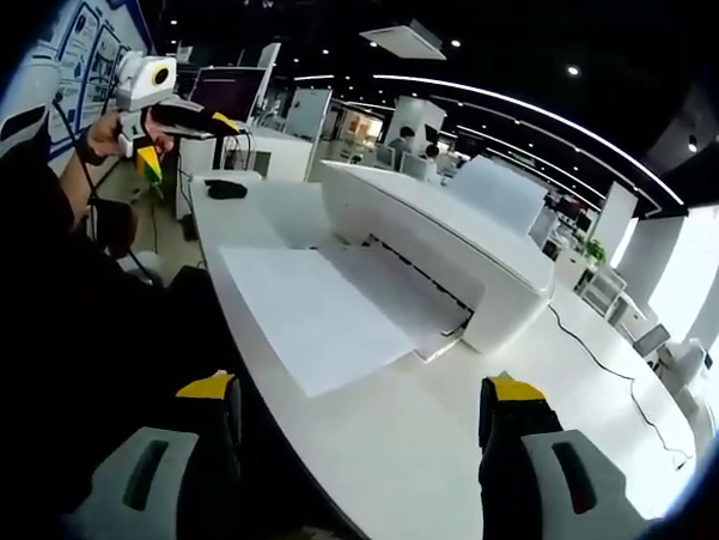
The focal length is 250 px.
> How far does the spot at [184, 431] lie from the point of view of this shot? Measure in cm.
Around 5.3 centimeters.
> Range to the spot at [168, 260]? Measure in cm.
Around 129.5 centimeters.
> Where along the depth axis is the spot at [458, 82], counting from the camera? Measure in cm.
Around 316.2 centimeters.
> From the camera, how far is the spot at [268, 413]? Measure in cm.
Around 18.3 centimeters.
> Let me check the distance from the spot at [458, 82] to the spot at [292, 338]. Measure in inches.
Around 186.1 inches.
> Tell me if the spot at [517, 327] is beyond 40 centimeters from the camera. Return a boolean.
False
